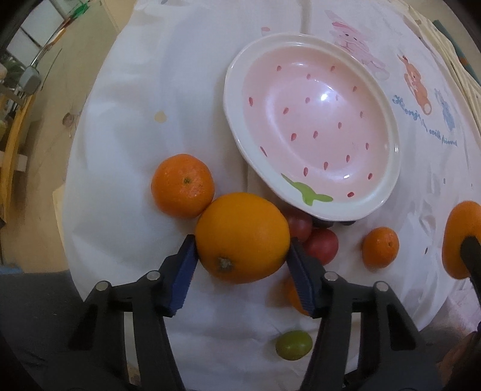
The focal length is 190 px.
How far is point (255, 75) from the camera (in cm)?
14.6
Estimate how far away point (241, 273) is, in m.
0.098
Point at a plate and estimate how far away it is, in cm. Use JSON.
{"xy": [311, 120], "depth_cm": 16.4}
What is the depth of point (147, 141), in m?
0.125
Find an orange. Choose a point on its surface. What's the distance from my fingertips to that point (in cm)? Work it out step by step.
Where the fingertips would meet: at (241, 241), depth ~ 13.1 cm
Orange: at (243, 236), depth ~ 9.6 cm
Forward = object depth - fingertip depth = 9.6 - 13.1 = -3.5 cm
Right of the fingertips ~ 0.1 cm
Down from the fingertips ~ -1.2 cm
Straight-line distance = sqrt(forward**2 + right**2 + down**2) = sqrt((-3.5)**2 + 0.1**2 + (-1.2)**2) = 3.7 cm
